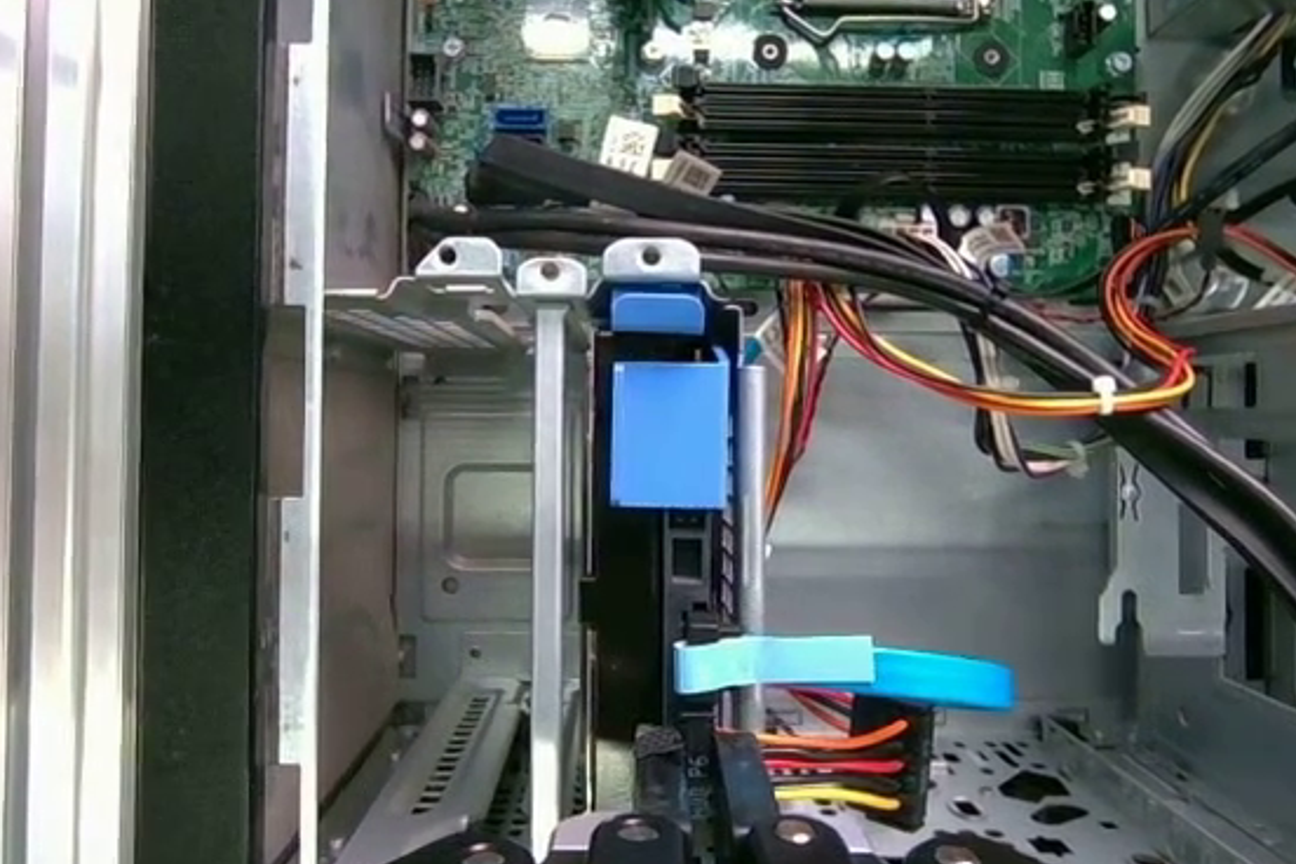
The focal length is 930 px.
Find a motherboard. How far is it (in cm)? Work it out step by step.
Location: (865, 22)
Edges: (412, 57), (1132, 57)
Size in the image = 1132 - 412 = 720 px
Real size ≈ 24.1 cm
Distance from the camera = focal length · real size / size in the image = 930 · 24.1 / 720 = 31.1 cm
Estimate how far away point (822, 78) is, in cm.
30.8
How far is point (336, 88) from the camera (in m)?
0.23
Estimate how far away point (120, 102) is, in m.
0.32
